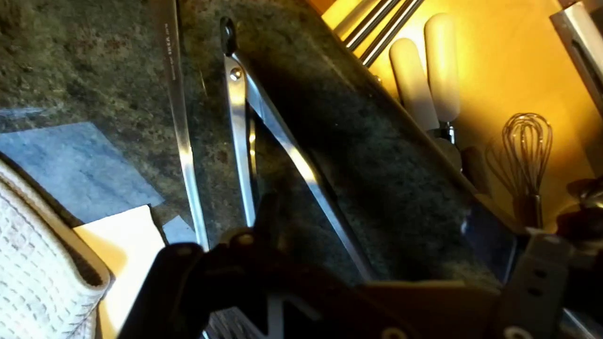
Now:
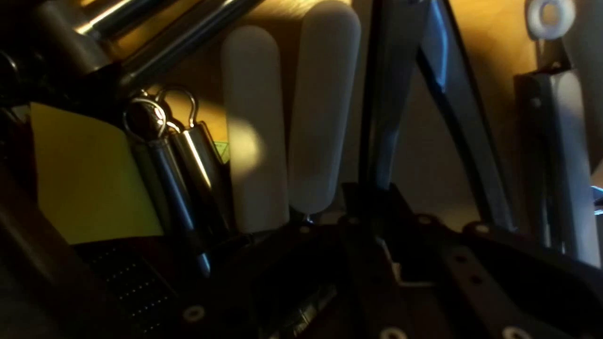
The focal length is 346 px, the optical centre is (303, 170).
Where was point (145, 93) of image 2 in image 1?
hidden
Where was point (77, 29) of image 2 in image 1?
hidden
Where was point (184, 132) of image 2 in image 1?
hidden
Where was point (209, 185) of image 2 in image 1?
hidden
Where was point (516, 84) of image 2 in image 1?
[551, 20]
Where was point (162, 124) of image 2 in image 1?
hidden
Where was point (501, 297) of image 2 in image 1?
on the gripper
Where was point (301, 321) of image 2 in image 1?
on the gripper
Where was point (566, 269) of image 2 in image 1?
on the gripper
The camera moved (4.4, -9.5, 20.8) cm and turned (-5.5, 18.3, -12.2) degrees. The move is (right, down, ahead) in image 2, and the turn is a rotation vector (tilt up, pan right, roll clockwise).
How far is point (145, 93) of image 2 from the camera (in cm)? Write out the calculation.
Same point in image 1: hidden, so can't triangulate
Estimated depth ≈ 17.4 cm
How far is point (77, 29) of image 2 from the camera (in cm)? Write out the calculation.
Same point in image 1: hidden, so can't triangulate
Estimated depth ≈ 15.3 cm
